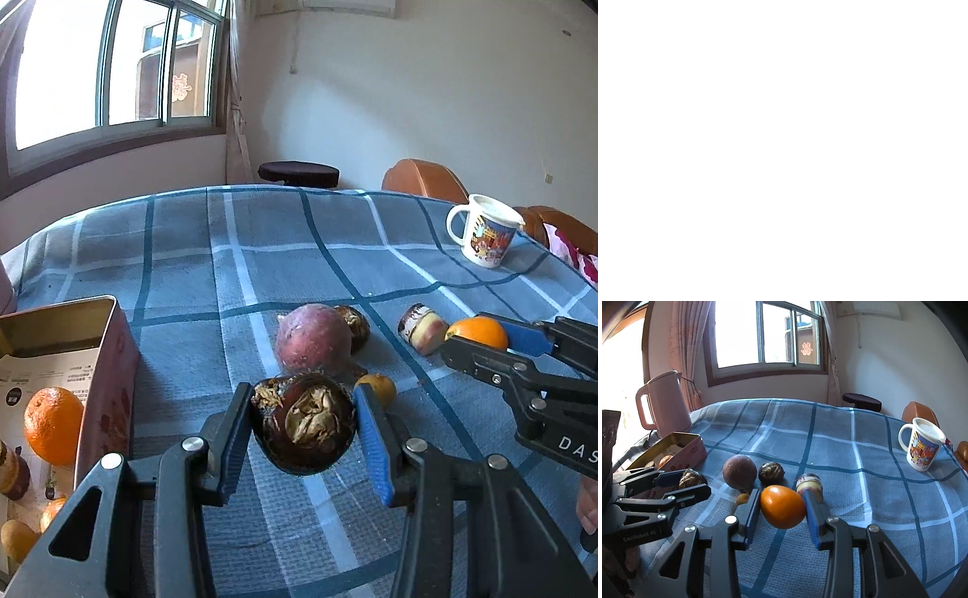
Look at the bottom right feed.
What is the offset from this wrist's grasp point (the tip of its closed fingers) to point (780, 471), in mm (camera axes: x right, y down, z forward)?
(-1, -16, 75)

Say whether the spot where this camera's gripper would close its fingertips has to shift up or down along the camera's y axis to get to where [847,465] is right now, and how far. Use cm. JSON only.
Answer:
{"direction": "up", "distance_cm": 2.2}

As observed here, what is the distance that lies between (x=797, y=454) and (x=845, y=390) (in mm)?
2511

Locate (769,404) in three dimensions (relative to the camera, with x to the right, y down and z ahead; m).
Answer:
(-0.033, -0.152, 0.384)

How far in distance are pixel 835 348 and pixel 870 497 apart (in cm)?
252.6

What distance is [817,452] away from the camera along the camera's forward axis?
0.879 feet

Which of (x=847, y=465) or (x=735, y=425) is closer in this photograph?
(x=847, y=465)

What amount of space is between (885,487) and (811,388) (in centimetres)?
198.9

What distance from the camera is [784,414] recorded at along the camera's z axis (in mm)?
359

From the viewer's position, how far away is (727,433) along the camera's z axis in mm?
358

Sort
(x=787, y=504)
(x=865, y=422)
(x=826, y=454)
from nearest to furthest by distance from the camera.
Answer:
1. (x=787, y=504)
2. (x=826, y=454)
3. (x=865, y=422)

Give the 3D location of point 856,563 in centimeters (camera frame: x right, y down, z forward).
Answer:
(8.0, 11.2, 10.0)

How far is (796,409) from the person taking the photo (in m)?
0.36

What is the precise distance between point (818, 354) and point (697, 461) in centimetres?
235.1

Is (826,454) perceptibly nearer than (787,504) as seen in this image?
No

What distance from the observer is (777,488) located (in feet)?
0.36

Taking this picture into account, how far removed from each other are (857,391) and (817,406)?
2290mm

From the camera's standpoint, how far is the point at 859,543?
0.202ft

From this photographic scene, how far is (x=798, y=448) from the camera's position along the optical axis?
27.9cm

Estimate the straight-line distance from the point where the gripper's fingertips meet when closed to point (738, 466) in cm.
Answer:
7.5

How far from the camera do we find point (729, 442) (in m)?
0.32

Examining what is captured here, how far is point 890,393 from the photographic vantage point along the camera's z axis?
60.63 inches

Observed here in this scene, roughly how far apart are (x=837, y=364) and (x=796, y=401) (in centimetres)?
240.6

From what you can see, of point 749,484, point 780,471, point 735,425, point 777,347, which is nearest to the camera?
point 749,484

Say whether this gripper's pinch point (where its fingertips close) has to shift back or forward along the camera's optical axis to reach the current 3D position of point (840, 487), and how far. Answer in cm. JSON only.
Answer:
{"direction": "forward", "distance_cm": 6.0}

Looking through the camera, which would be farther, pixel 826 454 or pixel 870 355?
pixel 870 355

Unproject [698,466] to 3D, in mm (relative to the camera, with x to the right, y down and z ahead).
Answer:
(-167, 19, 247)
